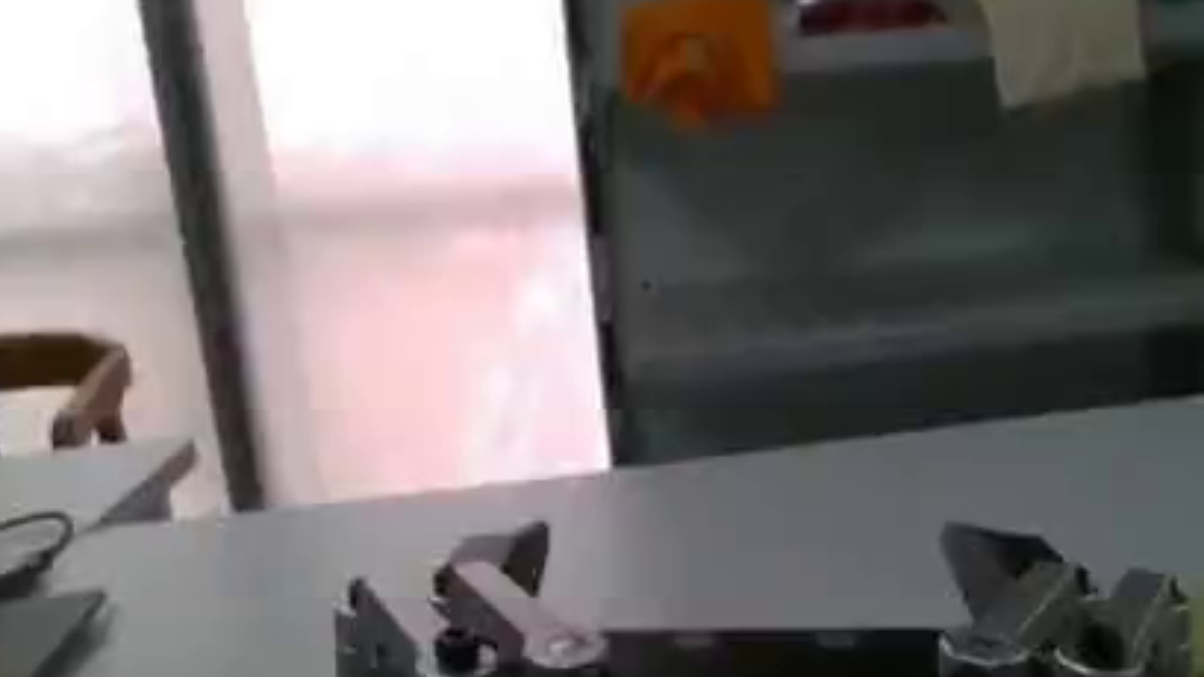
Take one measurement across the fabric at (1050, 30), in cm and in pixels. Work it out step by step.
True size ≈ 19.4 cm
Endpoints: (991, 44), (1140, 10)
Apparent size = √((1140 − 991)² + (44 − 10)²) = 153 px
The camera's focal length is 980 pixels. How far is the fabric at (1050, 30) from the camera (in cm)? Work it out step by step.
Distance = focal length × true size ÷ apparent size = 980 × 19.4 ÷ 153 = 124.3 cm
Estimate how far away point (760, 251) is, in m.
1.539
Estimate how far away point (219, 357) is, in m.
1.707
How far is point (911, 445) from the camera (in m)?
0.643
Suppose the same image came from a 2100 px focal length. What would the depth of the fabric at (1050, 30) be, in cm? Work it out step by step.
Distance = focal length × true size ÷ apparent size = 2100 × 19.4 ÷ 153 = 266.3 cm
